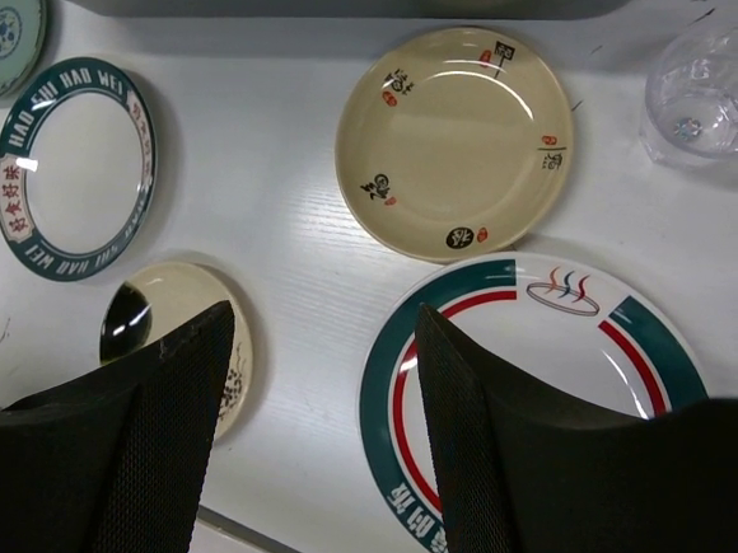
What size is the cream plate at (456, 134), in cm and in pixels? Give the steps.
True span: about 15.0 cm
Edges: (347, 199), (562, 91)
Span in the image = sqrt((562 - 347)^2 + (199 - 91)^2) = 241 px
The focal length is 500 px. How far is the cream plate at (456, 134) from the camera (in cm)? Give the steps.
Depth = focal length * true span / span in the image = 500 * 15.0 / 241 = 31.1 cm
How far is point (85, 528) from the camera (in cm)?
6.9
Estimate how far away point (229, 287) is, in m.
0.397
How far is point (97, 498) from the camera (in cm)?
6.9
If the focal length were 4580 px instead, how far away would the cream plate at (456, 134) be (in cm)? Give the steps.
Depth = focal length * true span / span in the image = 4580 * 15.0 / 241 = 285.1 cm
